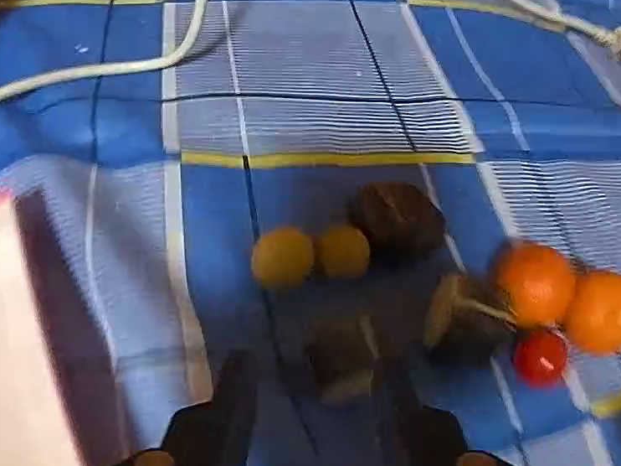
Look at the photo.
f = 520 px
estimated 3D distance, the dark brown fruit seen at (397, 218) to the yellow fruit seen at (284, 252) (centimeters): 5.5
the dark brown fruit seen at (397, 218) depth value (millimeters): 230
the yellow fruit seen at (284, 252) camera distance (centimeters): 21.0
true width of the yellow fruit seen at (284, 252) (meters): 0.026
